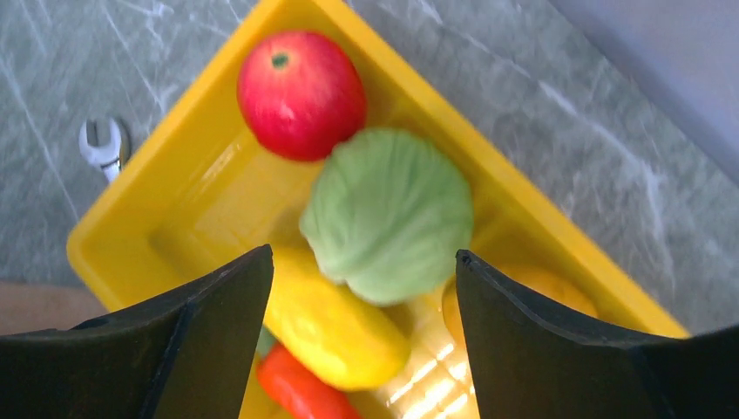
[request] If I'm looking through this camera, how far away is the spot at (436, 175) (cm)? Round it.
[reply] 20 centimetres
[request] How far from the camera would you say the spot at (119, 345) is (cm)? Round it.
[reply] 6 centimetres
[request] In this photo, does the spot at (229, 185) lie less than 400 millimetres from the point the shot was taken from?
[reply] yes
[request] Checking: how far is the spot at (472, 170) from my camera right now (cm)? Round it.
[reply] 22 centimetres
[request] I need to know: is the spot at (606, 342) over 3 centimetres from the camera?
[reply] yes
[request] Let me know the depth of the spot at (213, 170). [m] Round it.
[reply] 0.29 metres
